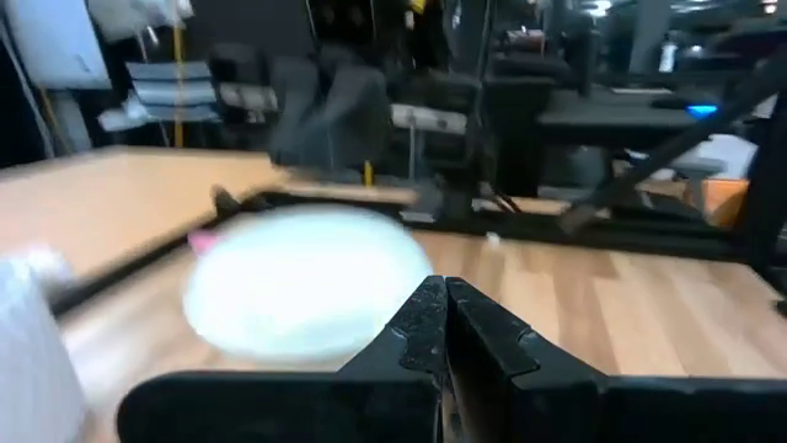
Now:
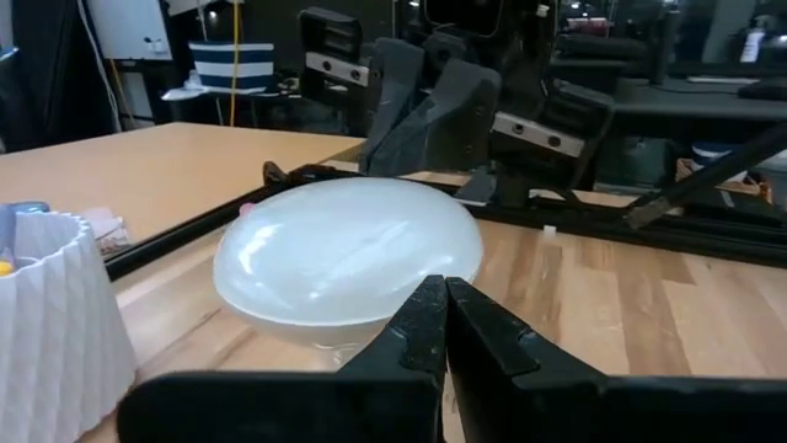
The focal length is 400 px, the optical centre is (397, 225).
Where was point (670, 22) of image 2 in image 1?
[591, 40]
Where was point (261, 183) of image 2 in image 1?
[209, 208]
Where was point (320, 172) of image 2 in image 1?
[272, 199]
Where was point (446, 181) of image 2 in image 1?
[397, 200]
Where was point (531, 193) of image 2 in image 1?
[475, 205]
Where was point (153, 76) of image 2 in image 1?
[88, 99]
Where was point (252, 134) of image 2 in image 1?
[197, 154]
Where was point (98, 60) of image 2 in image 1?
[25, 85]
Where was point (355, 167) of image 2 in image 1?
[307, 187]
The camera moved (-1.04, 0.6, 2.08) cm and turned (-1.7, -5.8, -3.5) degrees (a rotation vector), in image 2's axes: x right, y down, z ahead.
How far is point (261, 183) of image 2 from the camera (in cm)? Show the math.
Match in image 1: (209, 208)
Lens distortion: small
Without the rotation = (209, 208) rotated by (1.7, 5.8, 3.5) degrees = (258, 187)
Parallax in y = 187 - 183 = 4 px, too small to triangulate
Estimated depth ~ 67.9 cm
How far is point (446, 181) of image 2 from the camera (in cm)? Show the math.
Match in image 1: (397, 200)
Lens distortion: small
Without the rotation = (397, 200) rotated by (1.7, 5.8, 3.5) degrees = (440, 189)
Parallax in y = 189 - 181 = 8 px, too small to triangulate
Estimated depth ~ 63.6 cm
